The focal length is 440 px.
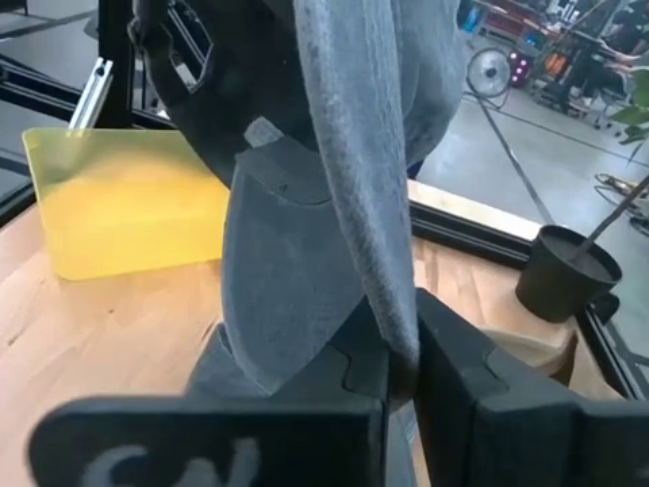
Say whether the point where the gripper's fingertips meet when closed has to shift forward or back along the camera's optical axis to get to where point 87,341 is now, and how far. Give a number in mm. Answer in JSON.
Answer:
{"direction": "forward", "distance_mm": 277}

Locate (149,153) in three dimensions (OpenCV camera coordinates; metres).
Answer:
(-0.227, -0.117, 0.583)

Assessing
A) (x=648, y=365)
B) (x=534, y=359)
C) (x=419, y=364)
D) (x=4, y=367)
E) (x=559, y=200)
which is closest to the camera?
(x=419, y=364)

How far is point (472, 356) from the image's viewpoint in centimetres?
6.9

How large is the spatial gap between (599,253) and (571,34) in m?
4.440

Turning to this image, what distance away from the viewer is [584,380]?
0.459 m

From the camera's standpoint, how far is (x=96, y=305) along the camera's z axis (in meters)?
0.418

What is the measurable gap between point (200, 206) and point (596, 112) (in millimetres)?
4963

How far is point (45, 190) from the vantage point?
501 millimetres

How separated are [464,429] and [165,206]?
0.544 meters

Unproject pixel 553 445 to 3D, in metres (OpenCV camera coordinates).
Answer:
(0.021, 0.019, 0.039)

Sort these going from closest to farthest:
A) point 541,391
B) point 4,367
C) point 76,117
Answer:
point 541,391, point 4,367, point 76,117

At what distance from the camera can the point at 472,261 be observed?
672 millimetres

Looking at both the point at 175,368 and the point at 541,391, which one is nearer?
the point at 541,391

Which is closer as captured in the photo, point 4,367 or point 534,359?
point 4,367

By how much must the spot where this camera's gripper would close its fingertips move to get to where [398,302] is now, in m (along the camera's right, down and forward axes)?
(-0.003, -0.008, -0.028)

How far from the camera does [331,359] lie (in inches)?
2.74

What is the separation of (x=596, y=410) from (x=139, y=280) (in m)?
0.471

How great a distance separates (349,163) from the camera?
0.249 feet

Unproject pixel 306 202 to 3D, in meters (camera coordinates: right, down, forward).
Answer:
(-0.005, -0.013, 0.135)

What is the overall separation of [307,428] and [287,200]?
0.106 m

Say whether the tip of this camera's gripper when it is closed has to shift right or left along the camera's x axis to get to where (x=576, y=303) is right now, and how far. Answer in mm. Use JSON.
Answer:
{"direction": "right", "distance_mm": 325}

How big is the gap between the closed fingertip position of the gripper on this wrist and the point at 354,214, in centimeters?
4.0

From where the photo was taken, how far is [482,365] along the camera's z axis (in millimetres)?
66

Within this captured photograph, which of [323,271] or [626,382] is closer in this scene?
[323,271]

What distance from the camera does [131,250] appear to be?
445mm

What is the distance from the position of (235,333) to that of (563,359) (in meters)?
0.455
